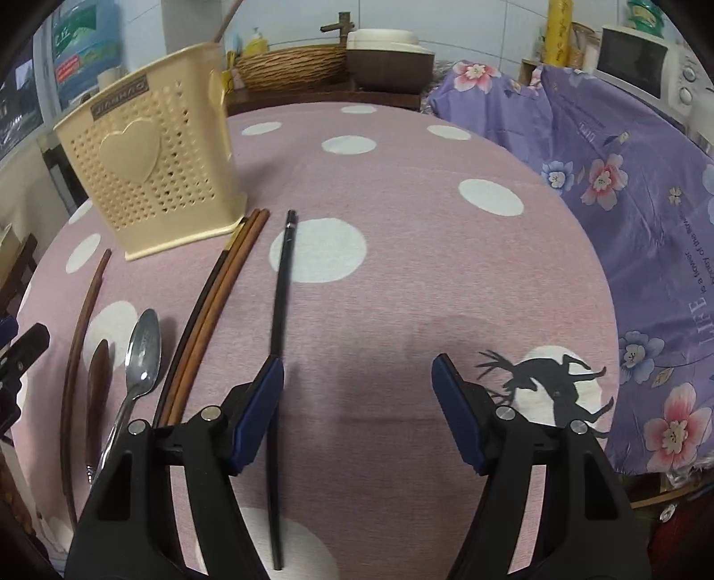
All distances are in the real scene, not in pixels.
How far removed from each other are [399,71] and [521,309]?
0.67m

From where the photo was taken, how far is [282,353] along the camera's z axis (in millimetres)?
145

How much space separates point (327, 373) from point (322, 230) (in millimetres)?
115

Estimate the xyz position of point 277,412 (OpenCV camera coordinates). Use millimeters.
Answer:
(-40, 63, 124)

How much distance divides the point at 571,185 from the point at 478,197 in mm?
607

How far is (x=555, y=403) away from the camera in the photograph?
0.387 ft

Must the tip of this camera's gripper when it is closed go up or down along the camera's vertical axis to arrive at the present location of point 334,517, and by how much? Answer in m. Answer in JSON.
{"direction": "down", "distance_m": 0.066}

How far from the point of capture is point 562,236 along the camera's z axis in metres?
0.21

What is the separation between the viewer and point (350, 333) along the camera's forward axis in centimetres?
15.3

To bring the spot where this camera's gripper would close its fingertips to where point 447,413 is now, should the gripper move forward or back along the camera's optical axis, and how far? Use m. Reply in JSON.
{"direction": "back", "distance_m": 0.035}

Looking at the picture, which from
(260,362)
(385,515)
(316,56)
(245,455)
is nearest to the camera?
(245,455)

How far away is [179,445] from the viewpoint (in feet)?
0.20

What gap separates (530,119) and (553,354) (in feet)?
2.51

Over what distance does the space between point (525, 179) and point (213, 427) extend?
383mm

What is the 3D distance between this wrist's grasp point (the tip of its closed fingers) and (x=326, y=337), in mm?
31

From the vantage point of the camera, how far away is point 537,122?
567 mm

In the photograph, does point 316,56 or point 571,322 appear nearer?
point 571,322

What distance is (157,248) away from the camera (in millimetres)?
199

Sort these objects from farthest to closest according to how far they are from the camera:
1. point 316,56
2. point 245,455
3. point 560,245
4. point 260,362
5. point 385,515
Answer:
point 316,56 → point 560,245 → point 260,362 → point 385,515 → point 245,455

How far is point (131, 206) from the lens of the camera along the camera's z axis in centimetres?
16.3

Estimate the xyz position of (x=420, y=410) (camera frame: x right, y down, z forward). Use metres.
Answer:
(0.031, 0.061, 0.124)

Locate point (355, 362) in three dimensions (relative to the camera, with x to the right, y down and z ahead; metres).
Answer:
(-0.001, 0.039, 0.142)

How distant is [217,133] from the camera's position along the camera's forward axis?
15.5 cm

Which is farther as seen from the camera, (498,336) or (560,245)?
(560,245)

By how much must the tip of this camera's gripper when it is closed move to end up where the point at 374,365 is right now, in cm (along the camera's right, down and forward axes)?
(0.8, 0.4, 1.2)

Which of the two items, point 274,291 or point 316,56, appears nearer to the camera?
point 274,291

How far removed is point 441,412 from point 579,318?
5.24 inches
